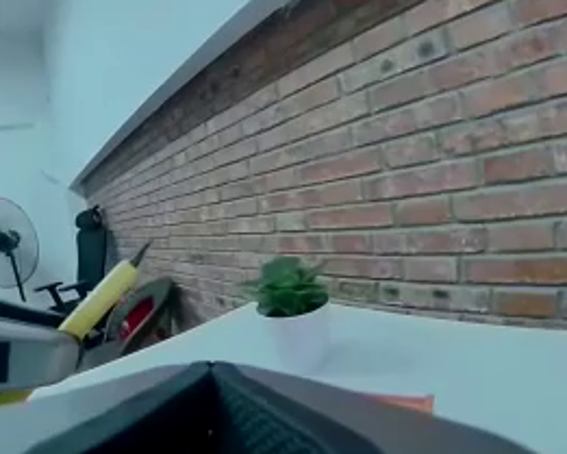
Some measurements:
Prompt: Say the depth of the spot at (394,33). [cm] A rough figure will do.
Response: Depth: 59 centimeters.

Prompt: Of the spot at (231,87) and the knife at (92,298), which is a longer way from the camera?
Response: The spot at (231,87) sits farther back.

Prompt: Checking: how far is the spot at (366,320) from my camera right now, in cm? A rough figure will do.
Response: 60 centimeters or so.

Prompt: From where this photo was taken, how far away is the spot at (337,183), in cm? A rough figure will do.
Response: Approximately 78 centimeters.

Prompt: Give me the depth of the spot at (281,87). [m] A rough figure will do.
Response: Around 0.83 meters.

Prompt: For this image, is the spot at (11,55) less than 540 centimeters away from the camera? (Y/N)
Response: Y.

